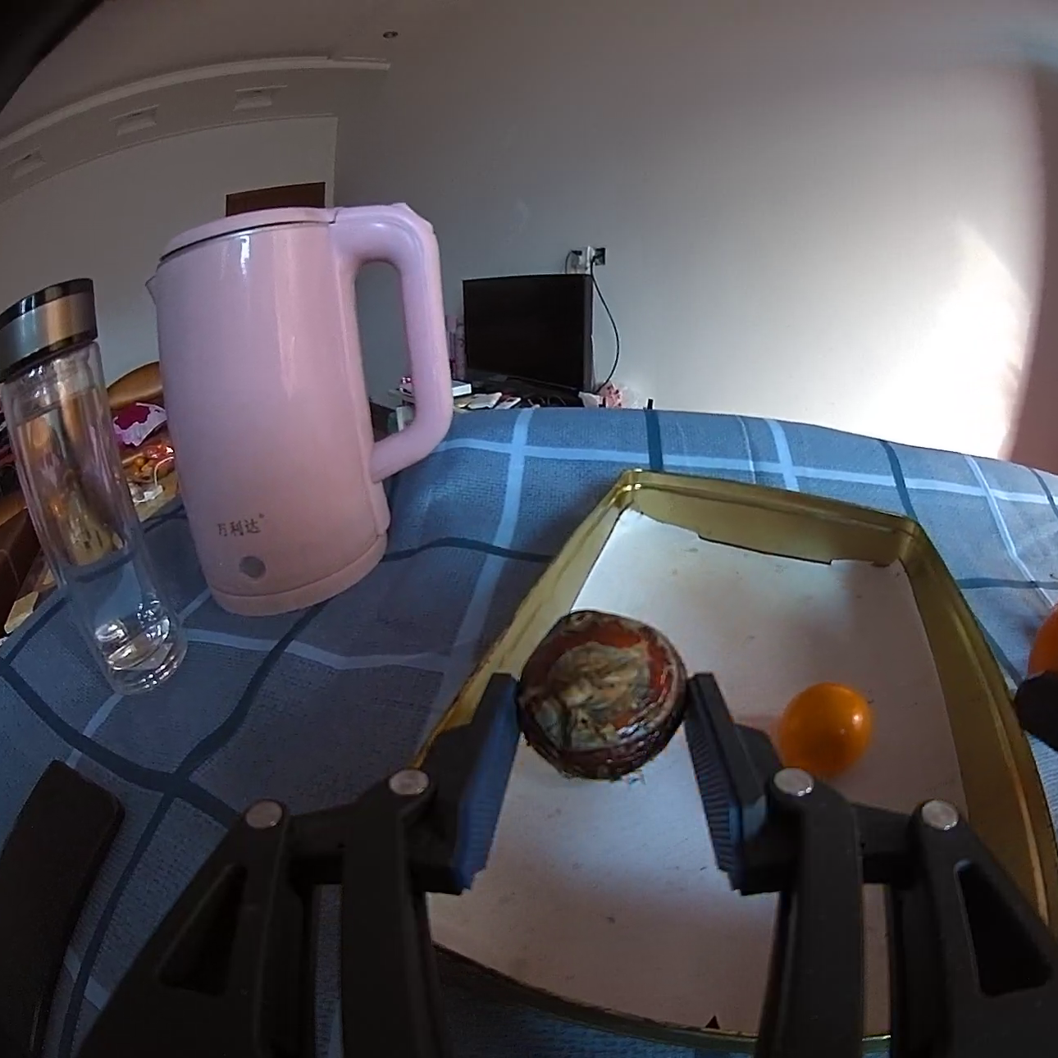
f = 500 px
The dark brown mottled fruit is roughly 37 millimetres across.
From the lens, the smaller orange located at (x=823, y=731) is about 157 millimetres away.
